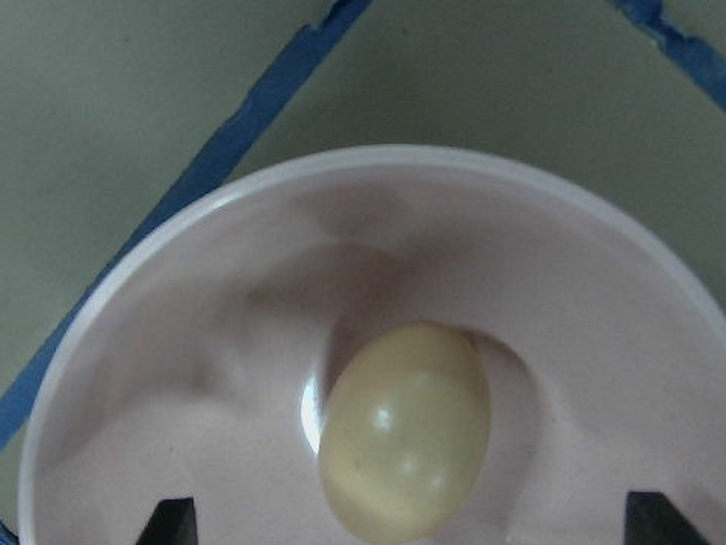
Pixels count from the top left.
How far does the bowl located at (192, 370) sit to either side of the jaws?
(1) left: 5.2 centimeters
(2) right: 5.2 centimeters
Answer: 1
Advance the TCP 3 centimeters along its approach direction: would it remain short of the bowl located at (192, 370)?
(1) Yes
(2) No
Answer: 2
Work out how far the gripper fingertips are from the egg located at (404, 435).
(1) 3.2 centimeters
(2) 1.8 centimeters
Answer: 2
